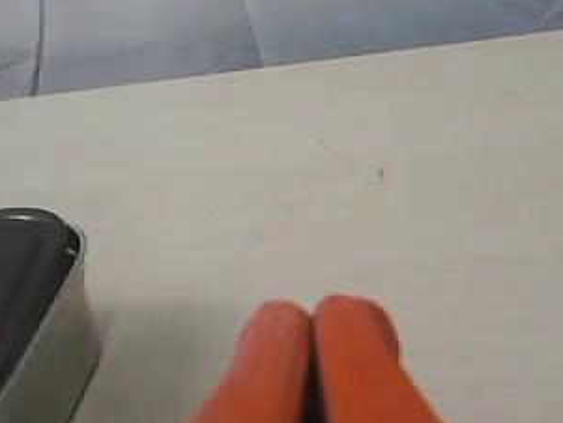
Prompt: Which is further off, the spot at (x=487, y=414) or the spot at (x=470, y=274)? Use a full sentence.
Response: For the spot at (x=487, y=414) versus the spot at (x=470, y=274), the deeper object is the spot at (x=470, y=274).

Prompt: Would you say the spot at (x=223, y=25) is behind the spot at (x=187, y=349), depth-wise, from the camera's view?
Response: Yes

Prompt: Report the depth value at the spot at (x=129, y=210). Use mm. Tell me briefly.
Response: The depth at the spot at (x=129, y=210) is 580 mm.

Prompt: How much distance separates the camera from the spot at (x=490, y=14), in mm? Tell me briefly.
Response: The spot at (x=490, y=14) sits 719 mm from the camera.

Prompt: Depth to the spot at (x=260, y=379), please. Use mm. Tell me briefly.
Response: The spot at (x=260, y=379) sits 95 mm from the camera.

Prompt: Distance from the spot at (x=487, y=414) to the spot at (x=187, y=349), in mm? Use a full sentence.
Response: The vector from the spot at (x=187, y=349) to the spot at (x=487, y=414) has a length of 149 mm.

